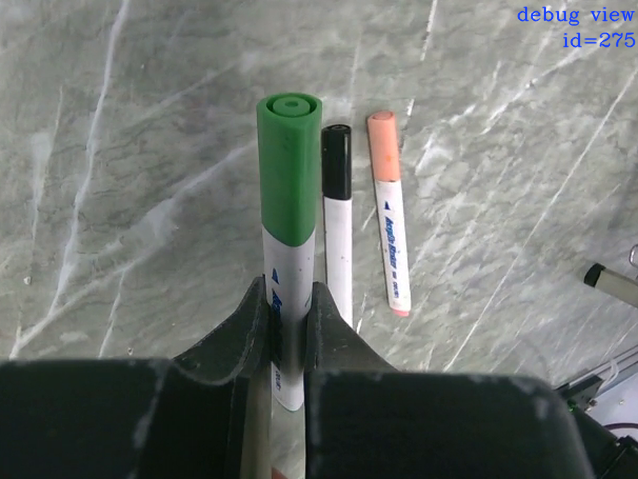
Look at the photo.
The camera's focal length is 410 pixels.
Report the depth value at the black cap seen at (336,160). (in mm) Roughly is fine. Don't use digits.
one hundred seventy-five millimetres
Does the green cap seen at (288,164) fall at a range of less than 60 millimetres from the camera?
no
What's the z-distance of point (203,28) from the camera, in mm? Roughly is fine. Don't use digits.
one hundred thirty-three millimetres
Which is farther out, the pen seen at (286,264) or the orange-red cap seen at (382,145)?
the orange-red cap
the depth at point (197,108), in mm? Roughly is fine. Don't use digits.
one hundred forty-three millimetres
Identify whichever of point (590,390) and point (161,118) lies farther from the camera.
point (590,390)
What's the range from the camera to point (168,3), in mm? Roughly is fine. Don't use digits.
one hundred twenty-five millimetres
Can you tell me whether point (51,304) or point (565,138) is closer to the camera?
point (51,304)
